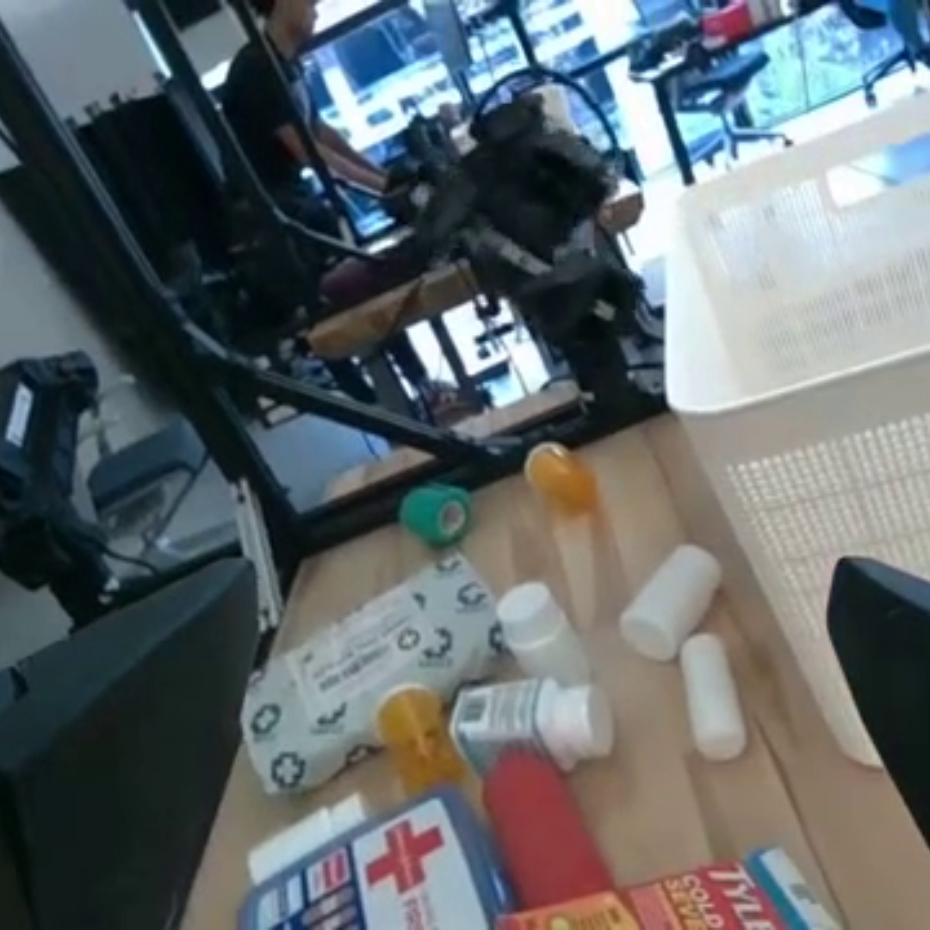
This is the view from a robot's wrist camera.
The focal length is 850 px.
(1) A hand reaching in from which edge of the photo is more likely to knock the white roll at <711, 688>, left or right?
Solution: Right
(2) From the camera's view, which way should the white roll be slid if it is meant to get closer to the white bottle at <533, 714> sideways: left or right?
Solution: Left
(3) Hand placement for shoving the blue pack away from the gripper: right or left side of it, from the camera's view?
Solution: Right
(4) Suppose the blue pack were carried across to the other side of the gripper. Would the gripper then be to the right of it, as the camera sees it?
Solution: No
